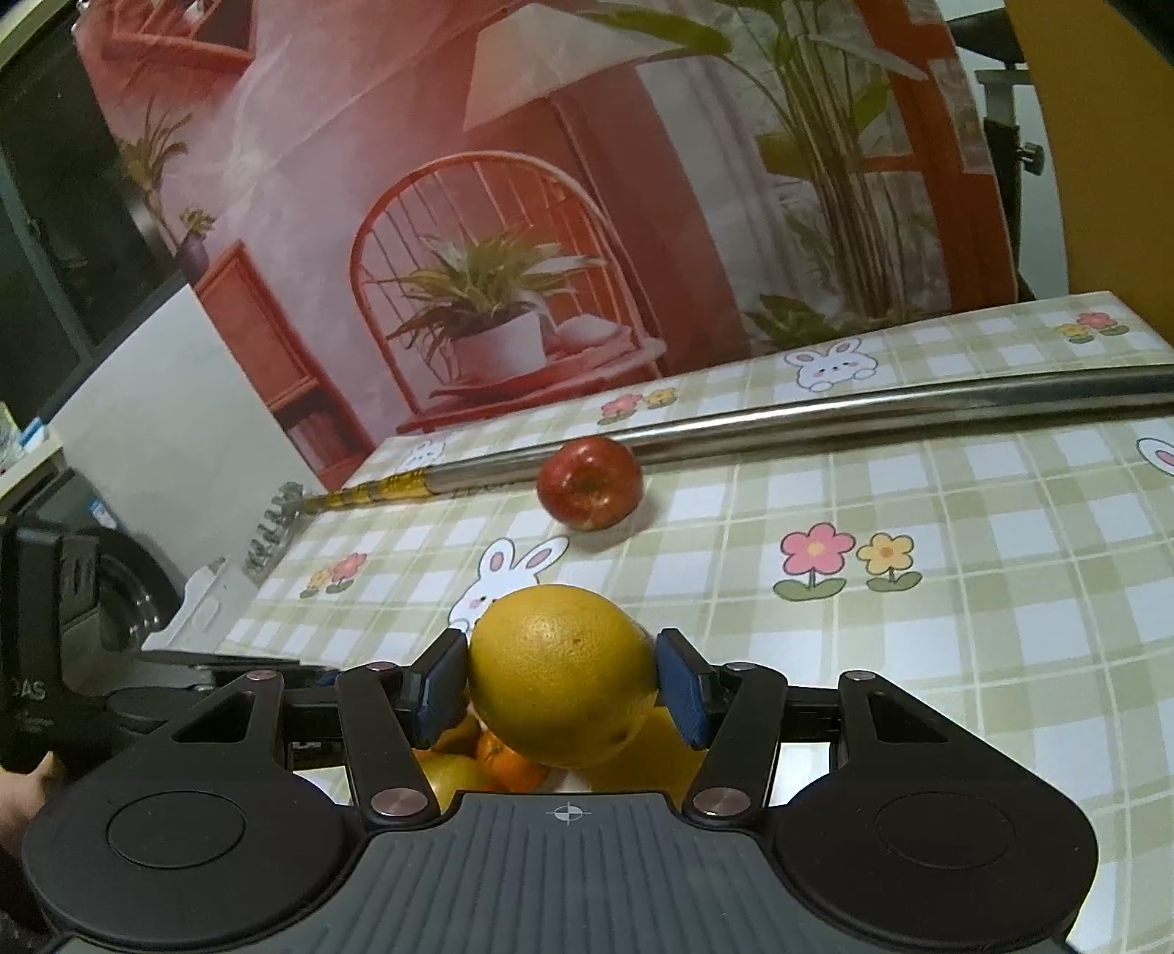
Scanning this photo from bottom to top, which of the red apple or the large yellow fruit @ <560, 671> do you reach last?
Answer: the red apple
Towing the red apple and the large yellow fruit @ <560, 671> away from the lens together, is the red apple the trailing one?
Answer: no
